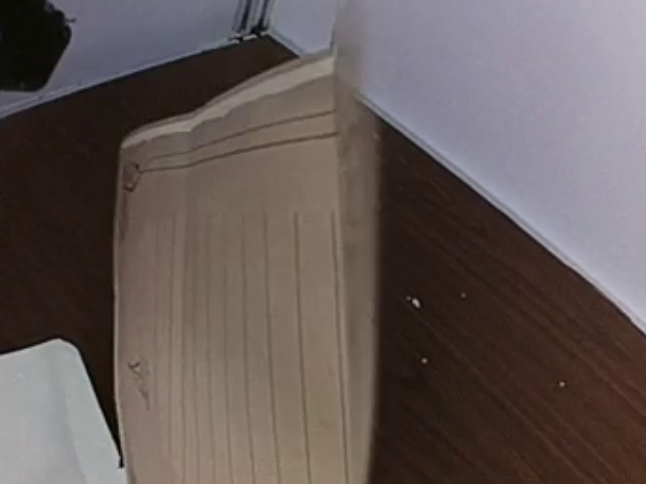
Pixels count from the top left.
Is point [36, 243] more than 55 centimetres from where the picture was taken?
No

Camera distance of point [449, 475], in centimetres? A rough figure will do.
It's about 40 centimetres away.

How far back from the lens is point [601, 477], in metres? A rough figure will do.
I'd say 0.43 metres.

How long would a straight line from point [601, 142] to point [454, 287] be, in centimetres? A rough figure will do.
roughly 20 centimetres

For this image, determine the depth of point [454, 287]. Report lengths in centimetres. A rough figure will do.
The camera is 53 centimetres from point [454, 287].

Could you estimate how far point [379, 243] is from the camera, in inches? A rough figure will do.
I'd say 21 inches.

